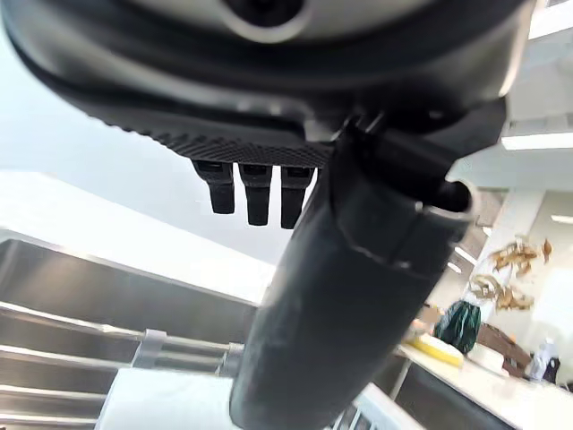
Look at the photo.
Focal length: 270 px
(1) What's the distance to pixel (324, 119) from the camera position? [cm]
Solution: 5.2 centimeters
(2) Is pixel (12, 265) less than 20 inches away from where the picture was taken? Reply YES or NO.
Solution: YES
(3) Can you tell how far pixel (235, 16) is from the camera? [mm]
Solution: 39 millimeters
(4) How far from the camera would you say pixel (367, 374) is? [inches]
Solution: 2.6 inches
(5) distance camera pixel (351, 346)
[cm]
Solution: 6.1 centimeters
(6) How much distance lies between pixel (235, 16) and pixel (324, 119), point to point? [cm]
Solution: 2.1 centimeters
